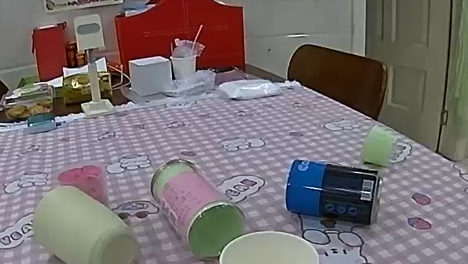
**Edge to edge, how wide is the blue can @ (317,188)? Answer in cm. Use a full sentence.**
The breadth of the blue can @ (317,188) is about 6.2 cm.

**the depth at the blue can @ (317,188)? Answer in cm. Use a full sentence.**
The blue can @ (317,188) sits 47.5 cm from the camera.

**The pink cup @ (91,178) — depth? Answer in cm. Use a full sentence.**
The pink cup @ (91,178) appears at a camera distance of 49.0 cm.

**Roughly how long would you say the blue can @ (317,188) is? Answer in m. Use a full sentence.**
The longest measurement of the blue can @ (317,188) is around 0.110 m.

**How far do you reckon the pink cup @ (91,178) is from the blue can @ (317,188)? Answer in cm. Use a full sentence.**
Taking depth into account, the pink cup @ (91,178) and the blue can @ (317,188) are 26.9 cm apart.

